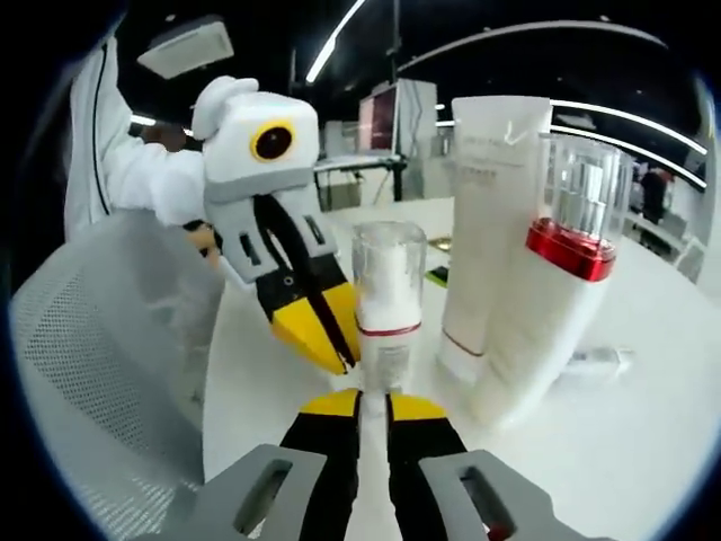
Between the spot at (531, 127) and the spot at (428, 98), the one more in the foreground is the spot at (531, 127).
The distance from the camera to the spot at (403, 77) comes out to 317 cm.
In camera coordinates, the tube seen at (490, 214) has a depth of 11 cm.
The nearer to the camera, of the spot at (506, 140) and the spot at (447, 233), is the spot at (506, 140).
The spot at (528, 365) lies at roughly 9 cm from the camera.
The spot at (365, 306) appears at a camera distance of 9 cm.
